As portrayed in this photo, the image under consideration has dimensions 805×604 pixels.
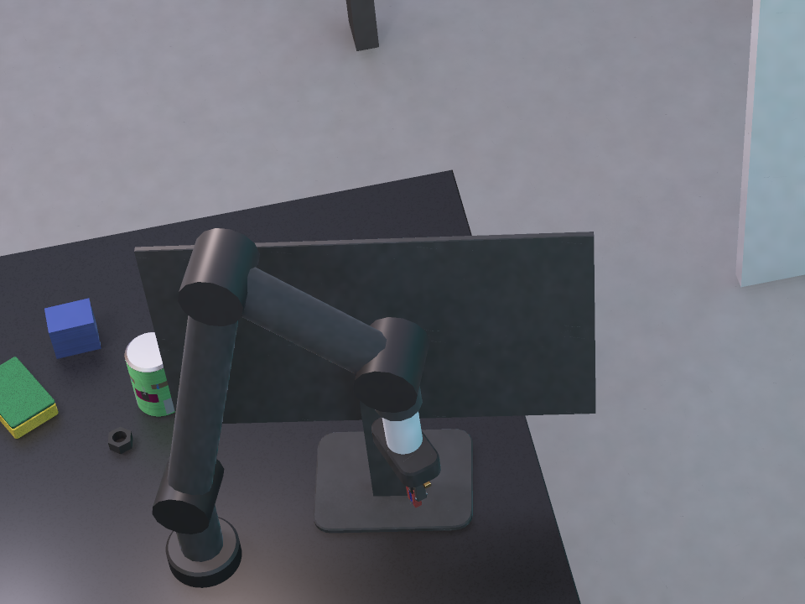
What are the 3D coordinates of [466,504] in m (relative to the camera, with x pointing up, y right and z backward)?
(-0.278, 0.088, -2.886)

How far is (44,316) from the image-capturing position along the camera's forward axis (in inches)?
125.51

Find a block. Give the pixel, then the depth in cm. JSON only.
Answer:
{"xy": [72, 328], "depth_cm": 309.0}

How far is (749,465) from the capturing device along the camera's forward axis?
372.0cm

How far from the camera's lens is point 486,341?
269.2cm

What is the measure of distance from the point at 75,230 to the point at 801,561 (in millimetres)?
1600

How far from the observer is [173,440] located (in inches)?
104.59

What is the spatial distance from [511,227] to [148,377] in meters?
1.330

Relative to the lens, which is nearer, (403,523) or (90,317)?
(403,523)

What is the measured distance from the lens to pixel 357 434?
9.778ft

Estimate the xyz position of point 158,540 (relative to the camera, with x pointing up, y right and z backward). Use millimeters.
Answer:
(-329, -336, -2898)

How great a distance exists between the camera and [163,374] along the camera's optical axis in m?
2.973

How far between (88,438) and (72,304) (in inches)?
8.57

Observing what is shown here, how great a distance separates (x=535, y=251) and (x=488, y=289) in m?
0.091

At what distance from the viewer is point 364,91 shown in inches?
174.56

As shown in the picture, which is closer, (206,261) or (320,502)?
(206,261)

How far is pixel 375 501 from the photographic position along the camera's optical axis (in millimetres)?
2902

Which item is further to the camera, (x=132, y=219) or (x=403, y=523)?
(x=132, y=219)

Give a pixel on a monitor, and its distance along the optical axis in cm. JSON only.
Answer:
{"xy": [477, 361], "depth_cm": 272.2}
